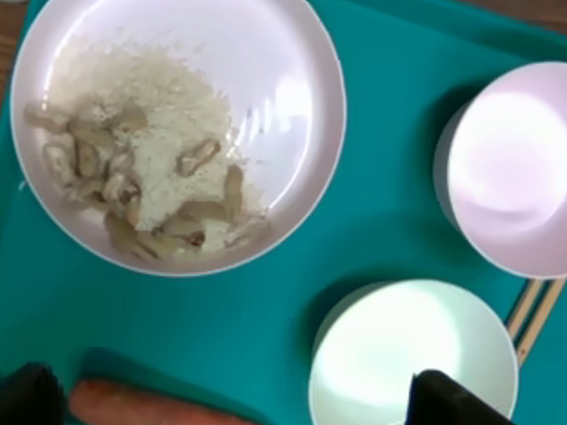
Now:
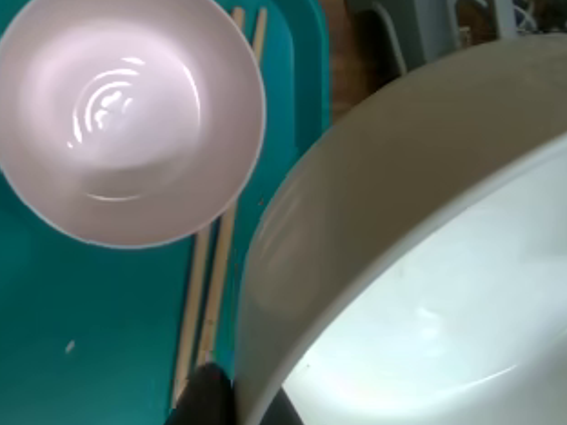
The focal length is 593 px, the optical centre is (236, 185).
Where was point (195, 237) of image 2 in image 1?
[531, 281]
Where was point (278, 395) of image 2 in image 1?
on the gripper
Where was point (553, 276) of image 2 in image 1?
out of view
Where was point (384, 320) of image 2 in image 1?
out of view
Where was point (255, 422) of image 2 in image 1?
on the gripper
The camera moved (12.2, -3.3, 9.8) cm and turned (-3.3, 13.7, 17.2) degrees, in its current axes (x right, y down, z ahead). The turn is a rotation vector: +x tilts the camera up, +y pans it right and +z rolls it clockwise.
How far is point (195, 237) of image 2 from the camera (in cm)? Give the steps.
Match in image 1: (531, 281)
Lens distortion: small
With the camera's turn undone = (531, 281) rotated by (3.3, -13.7, -17.2) degrees = (380, 177)
Shift in x = 380 - 195 = 185 px
Pixels from centre = 380 - 236 = 144 px
Depth = (focal length * move right - pixels from centre * move ahead) / shift = (593 * 12.2 - 144 * 9.8) / 185 = (7234.6 - 1411.2) / 185 = 5823.4 / 185 = 31.5 cm
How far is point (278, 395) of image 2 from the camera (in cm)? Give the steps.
Match in image 1: it moves with the camera, so can't triangulate
Depth by eye: about 7.9 cm
